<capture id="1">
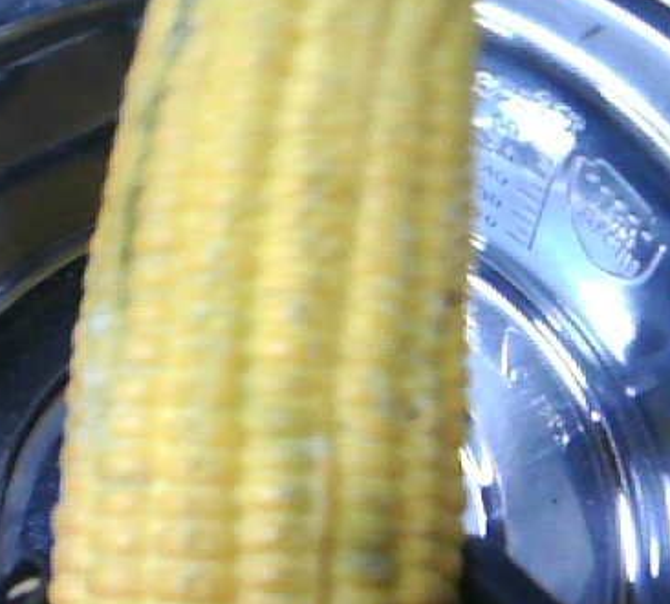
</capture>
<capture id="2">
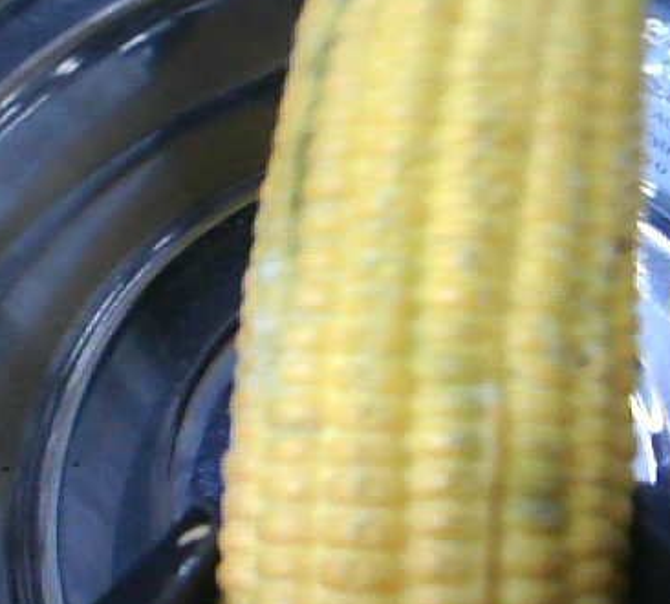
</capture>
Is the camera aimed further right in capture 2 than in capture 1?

no

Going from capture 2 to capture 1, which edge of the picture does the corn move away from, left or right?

right

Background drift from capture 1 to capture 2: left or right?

right

